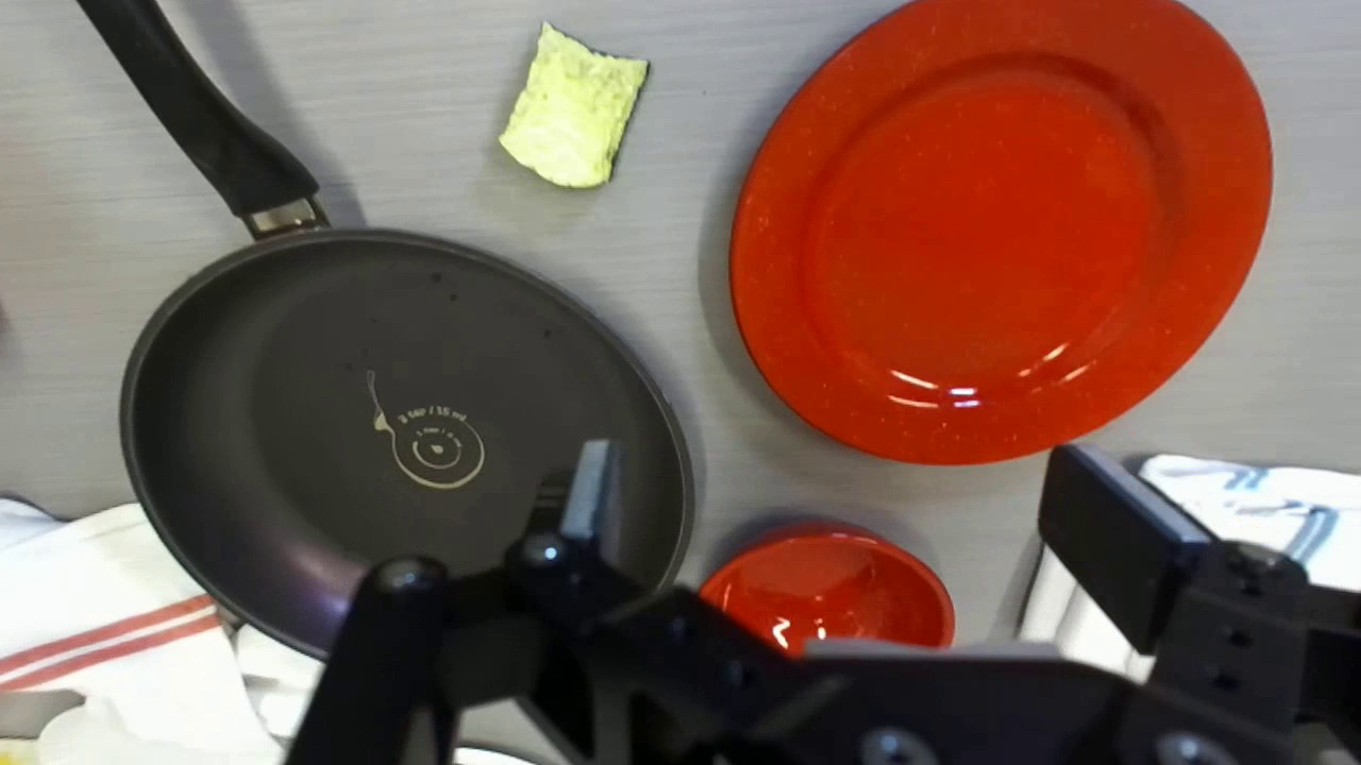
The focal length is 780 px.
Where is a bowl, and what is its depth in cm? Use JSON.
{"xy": [834, 595], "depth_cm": 53.8}
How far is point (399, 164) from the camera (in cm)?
40.5
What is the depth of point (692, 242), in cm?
41.9
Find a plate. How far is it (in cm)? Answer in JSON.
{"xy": [1000, 234], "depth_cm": 40.6}
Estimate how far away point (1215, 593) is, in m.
0.102
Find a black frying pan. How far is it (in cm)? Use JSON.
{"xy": [395, 424], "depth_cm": 47.7}
